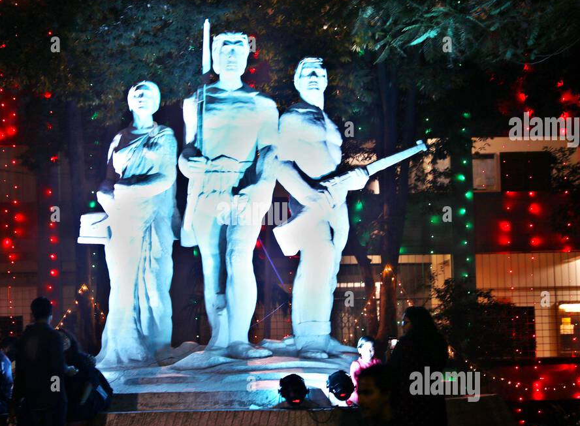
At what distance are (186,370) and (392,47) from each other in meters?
7.76

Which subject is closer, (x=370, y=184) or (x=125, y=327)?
(x=125, y=327)

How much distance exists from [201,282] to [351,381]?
9811mm

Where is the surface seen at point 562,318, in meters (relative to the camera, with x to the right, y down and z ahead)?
(6.90, 2.68, 29.07)

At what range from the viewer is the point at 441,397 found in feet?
27.3

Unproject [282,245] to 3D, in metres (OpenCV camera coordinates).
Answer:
(-0.09, 0.37, 12.97)

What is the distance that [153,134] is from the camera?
13.6 metres

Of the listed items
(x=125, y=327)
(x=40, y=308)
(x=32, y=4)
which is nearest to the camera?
(x=40, y=308)

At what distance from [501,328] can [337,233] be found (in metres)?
9.43

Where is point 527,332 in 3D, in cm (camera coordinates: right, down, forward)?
(585, 295, 2828)

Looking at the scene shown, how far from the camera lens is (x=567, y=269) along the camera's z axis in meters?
29.9

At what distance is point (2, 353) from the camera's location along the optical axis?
11761 mm

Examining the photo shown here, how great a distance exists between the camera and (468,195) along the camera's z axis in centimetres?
2929

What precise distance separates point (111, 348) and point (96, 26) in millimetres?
6898

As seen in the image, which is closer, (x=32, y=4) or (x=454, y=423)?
(x=454, y=423)

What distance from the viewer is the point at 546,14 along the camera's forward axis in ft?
50.4

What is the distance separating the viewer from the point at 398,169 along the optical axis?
2062 centimetres

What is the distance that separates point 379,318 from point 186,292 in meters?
3.40

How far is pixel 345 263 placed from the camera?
94.5 ft

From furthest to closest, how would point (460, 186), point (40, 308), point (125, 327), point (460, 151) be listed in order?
point (460, 186) → point (460, 151) → point (125, 327) → point (40, 308)

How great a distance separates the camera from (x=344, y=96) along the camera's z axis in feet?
68.6

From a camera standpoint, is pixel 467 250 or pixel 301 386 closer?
pixel 301 386

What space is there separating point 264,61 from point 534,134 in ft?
17.1
